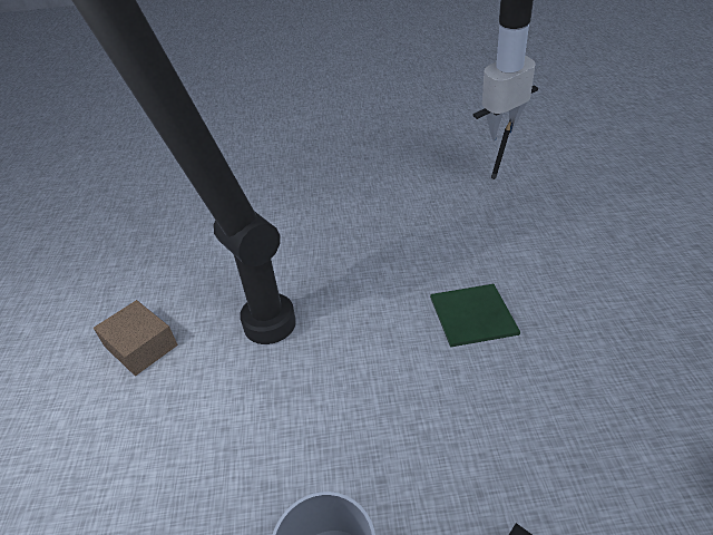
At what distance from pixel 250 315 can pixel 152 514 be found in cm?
26.8

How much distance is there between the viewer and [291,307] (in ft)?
2.38

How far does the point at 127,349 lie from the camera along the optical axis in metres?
0.67

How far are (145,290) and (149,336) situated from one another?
0.516 feet

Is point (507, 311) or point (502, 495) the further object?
point (507, 311)

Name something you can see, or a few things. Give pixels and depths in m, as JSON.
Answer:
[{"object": "tile", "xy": [474, 315], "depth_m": 0.725}, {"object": "box", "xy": [136, 337], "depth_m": 0.688}]

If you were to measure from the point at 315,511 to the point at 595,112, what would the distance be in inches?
43.26

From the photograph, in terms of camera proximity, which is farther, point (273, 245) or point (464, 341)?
point (464, 341)

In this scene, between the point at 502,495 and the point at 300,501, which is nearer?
the point at 300,501

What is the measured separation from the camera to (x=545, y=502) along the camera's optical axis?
1.747ft

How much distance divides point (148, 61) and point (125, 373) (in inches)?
17.04

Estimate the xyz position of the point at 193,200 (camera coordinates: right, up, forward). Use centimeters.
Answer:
(-32.5, 13.4, 101.6)

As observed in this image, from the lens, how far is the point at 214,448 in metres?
0.60

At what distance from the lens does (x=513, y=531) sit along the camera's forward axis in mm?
479

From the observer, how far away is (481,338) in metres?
0.69

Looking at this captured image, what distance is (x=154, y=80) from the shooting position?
454 millimetres

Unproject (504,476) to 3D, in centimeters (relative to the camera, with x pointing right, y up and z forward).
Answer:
(16.1, -22.8, 55.6)

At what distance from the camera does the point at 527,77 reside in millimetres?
801
